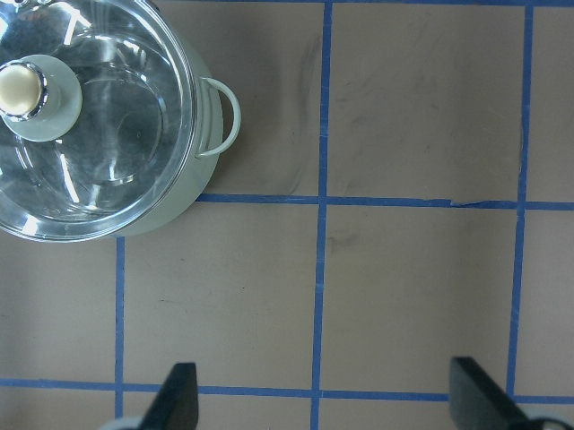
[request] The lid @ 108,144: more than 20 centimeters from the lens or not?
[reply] yes
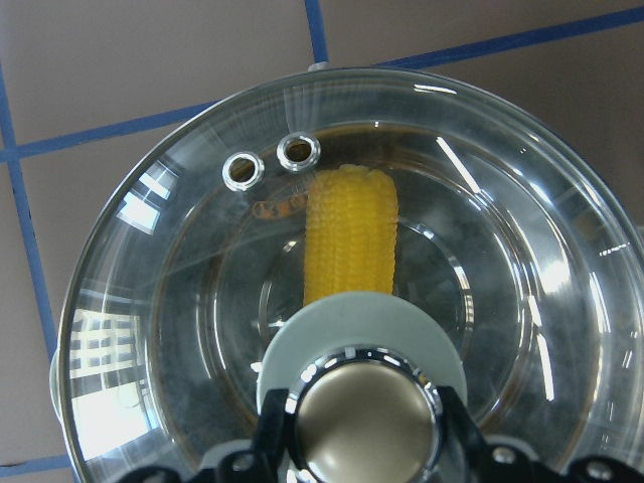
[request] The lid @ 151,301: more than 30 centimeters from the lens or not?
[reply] no
